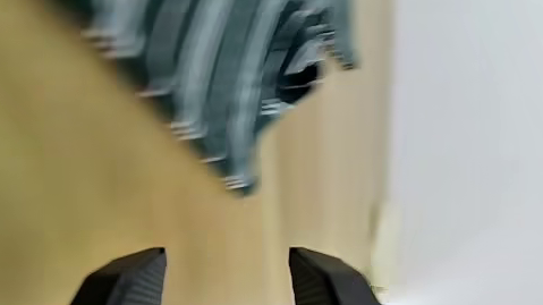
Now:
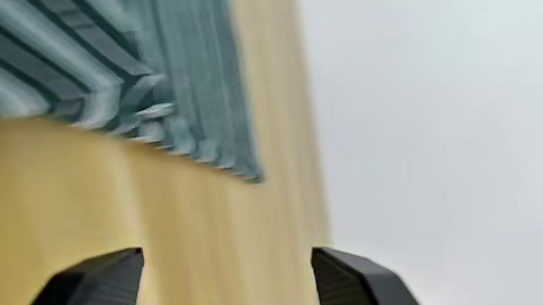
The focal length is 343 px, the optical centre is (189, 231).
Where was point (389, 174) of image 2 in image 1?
[482, 119]
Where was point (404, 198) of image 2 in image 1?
[492, 148]
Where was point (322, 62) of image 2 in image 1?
out of view
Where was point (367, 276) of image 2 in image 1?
on the gripper
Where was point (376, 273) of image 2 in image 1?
on the gripper
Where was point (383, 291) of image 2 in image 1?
on the gripper
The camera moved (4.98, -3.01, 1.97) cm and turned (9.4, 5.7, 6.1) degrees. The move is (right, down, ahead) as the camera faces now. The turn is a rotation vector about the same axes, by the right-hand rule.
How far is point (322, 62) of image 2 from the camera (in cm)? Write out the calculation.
Same point in image 1: out of view, so can't triangulate
Depth by eye: about 62.0 cm
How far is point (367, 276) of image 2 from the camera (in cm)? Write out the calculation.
Same point in image 1: it moves with the camera, so can't triangulate
Depth by eye: about 7.1 cm
